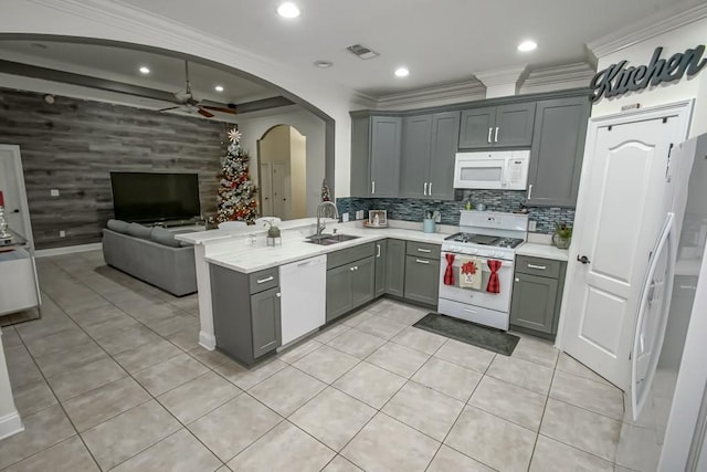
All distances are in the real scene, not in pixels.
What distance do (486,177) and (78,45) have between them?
5588mm

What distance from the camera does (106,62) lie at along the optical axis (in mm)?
4980

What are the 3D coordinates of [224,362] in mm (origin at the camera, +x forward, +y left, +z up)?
(2848, 1131, -1106)

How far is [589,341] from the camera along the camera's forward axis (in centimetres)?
288

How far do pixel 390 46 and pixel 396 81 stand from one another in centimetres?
106

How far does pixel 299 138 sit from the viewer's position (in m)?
8.34

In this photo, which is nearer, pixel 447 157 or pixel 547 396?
pixel 547 396

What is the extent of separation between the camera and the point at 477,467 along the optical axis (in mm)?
1853

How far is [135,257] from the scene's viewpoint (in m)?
4.79

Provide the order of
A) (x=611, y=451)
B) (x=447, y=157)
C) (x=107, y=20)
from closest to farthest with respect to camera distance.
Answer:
1. (x=611, y=451)
2. (x=107, y=20)
3. (x=447, y=157)

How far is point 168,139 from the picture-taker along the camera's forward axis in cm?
695

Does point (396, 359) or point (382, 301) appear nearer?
point (396, 359)

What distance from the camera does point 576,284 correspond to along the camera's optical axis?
118 inches

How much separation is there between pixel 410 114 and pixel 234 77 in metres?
3.10

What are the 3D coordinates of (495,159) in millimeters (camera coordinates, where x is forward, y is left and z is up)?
(3688, -1615, 867)

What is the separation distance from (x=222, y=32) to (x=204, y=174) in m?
5.40

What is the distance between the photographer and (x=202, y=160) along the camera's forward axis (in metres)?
7.58

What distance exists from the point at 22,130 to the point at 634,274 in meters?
8.41

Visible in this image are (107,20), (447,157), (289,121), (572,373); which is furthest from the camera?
(289,121)

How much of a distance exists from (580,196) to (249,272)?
298 cm

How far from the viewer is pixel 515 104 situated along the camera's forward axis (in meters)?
3.51

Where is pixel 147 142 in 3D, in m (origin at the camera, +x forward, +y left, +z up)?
(6.66, 4.23, 1.93)

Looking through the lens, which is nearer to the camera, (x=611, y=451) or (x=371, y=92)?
(x=611, y=451)
